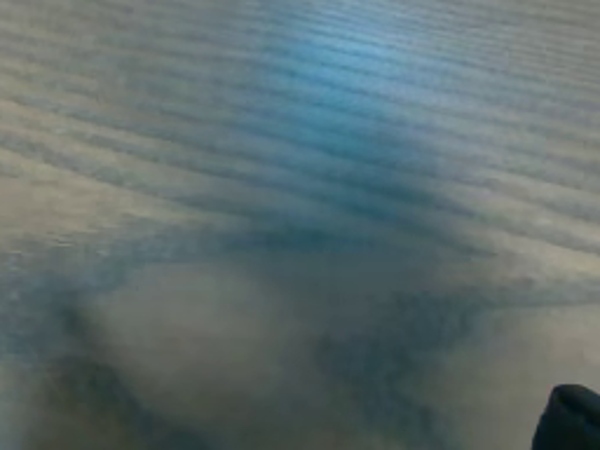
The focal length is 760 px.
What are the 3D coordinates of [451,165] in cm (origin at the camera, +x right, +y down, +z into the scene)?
(4.2, -1.8, 22.6)

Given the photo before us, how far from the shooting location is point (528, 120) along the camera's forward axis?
0.775 ft

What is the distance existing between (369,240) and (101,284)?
0.238 ft

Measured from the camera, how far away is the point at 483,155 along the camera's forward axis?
0.752 feet

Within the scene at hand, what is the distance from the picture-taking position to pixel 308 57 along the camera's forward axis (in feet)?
0.750

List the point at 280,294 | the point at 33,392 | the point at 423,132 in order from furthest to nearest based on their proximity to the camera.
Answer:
1. the point at 423,132
2. the point at 280,294
3. the point at 33,392

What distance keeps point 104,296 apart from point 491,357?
0.329ft

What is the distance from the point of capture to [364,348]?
203 mm

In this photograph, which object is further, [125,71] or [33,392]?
[125,71]

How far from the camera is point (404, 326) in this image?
8.15 inches

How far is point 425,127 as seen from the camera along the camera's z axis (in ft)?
0.749

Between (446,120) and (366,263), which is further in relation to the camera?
(446,120)

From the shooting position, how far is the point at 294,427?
19.3 centimetres

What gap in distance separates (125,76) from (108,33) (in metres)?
0.015

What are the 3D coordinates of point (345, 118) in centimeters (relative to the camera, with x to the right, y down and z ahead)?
(1.3, -3.1, 22.4)

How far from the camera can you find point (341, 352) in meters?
0.201

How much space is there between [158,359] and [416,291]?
70mm

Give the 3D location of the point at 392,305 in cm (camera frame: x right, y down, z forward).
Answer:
(2.3, 2.1, 20.8)

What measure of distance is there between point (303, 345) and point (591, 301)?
0.261ft

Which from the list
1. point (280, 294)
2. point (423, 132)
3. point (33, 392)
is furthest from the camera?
point (423, 132)

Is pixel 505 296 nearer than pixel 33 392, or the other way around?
pixel 33 392

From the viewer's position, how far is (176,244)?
20.2 centimetres

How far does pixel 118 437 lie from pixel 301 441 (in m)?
0.044
